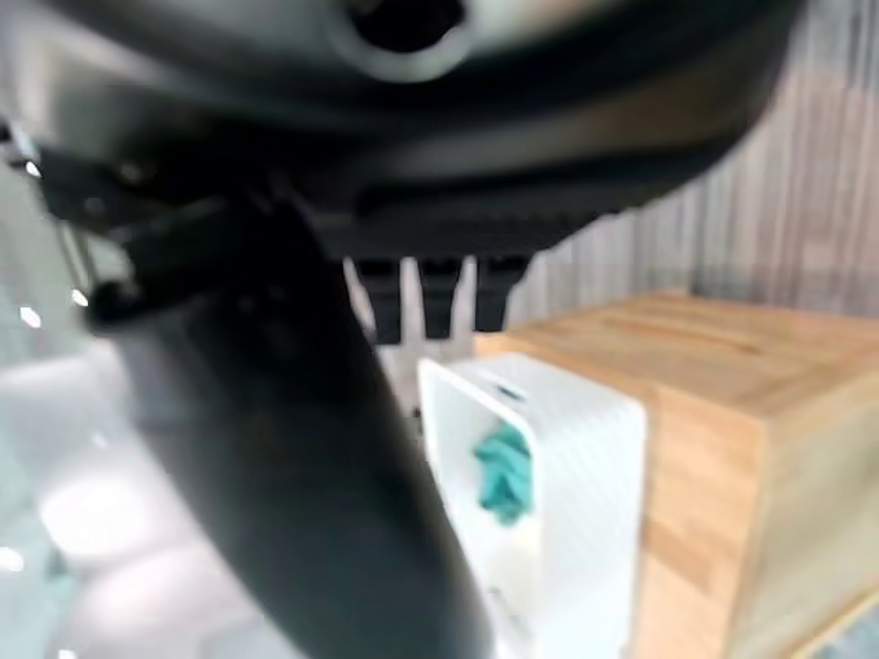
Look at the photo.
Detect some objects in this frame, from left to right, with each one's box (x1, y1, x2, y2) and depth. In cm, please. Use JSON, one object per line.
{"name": "white plastic bin", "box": [419, 354, 648, 659], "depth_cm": 42.9}
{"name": "teal cloth", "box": [474, 424, 533, 527], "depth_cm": 55.3}
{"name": "wooden box", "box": [478, 294, 879, 659], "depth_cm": 36.8}

